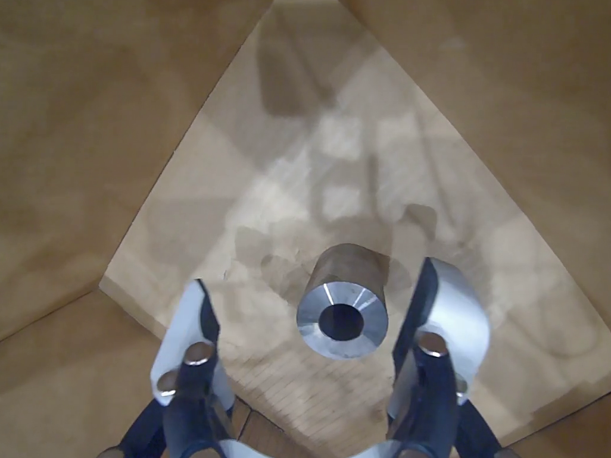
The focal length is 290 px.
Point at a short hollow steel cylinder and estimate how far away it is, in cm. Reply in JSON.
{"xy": [342, 314], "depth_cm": 12.5}
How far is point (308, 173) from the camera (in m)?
0.147
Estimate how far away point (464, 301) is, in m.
0.093
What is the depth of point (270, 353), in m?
0.196
